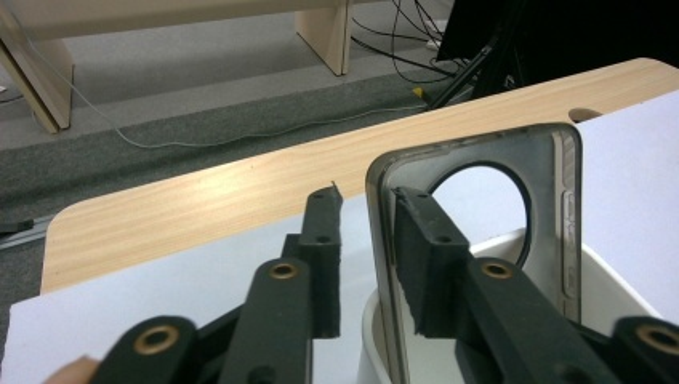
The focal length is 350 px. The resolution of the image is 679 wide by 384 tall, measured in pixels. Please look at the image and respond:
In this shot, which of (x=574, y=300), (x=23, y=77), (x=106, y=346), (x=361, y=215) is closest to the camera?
(x=574, y=300)

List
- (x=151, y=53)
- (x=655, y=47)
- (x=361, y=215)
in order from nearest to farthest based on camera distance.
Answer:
1. (x=361, y=215)
2. (x=655, y=47)
3. (x=151, y=53)

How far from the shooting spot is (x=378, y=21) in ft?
6.847

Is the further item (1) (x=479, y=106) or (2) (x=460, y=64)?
(2) (x=460, y=64)

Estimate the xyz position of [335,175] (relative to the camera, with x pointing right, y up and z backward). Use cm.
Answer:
(-0.4, 1.6, -33.0)

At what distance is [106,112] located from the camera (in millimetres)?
1424

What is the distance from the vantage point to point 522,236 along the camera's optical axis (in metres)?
0.133

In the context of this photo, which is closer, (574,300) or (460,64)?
(574,300)

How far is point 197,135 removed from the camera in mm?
1353

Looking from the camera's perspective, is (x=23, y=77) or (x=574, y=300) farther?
(x=23, y=77)

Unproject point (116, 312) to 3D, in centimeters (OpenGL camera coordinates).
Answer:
(-13.4, -7.2, -20.7)

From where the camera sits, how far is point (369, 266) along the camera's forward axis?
236mm

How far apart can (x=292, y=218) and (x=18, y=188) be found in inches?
53.08

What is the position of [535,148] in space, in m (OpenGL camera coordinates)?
(0.069, 0.016, -0.122)

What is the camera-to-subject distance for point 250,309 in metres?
0.060

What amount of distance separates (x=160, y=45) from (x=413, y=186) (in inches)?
84.35

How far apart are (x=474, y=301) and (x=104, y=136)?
158.4 centimetres

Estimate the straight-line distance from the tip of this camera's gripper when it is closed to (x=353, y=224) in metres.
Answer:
0.147

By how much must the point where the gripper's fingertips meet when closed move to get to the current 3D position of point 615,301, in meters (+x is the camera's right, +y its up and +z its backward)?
(0.090, -0.032, -0.010)

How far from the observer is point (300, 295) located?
0.064 metres

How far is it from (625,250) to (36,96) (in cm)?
167.3

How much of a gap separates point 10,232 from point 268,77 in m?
1.120

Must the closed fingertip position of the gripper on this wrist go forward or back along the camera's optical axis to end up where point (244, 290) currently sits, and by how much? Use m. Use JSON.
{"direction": "forward", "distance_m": 0.108}

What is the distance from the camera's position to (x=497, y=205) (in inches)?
11.10

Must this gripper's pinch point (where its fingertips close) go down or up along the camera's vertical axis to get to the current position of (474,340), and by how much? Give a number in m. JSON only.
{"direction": "down", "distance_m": 0.021}

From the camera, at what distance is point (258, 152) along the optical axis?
1.297 m

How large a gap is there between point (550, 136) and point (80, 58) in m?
2.194
